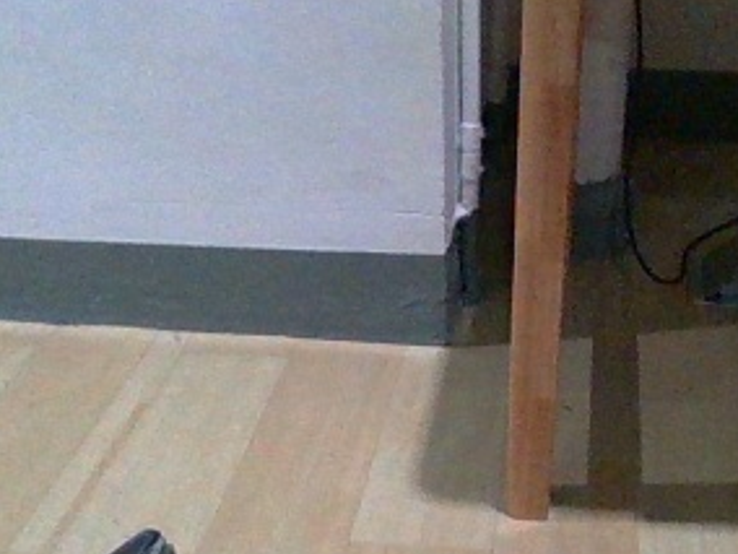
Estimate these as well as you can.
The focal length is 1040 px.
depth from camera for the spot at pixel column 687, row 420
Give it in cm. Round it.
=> 100 cm.
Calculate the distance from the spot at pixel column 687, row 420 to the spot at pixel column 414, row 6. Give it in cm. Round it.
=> 48 cm.
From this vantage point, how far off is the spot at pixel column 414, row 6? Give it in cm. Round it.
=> 97 cm.
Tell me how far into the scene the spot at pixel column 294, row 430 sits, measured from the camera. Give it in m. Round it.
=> 1.02 m.
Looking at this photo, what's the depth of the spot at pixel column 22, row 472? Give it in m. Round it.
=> 0.98 m.
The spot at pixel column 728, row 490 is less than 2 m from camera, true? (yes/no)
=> Yes.
